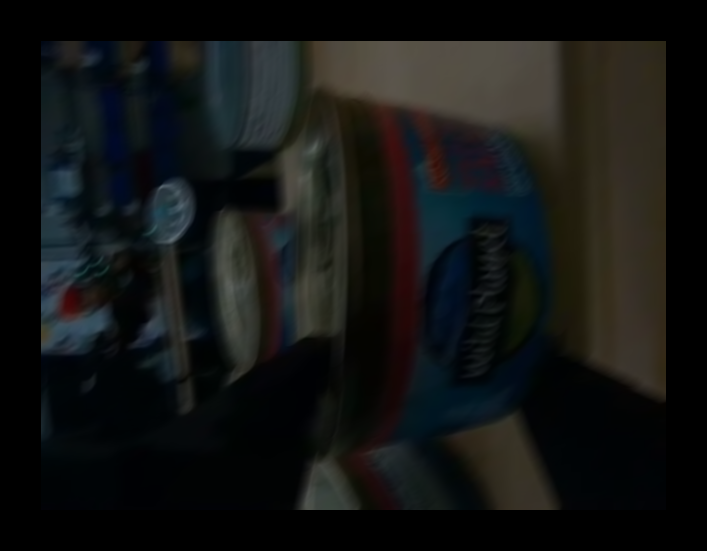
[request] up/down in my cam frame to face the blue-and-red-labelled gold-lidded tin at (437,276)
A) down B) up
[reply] B
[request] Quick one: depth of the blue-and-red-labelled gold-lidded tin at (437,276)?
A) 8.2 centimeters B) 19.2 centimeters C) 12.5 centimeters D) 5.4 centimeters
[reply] A
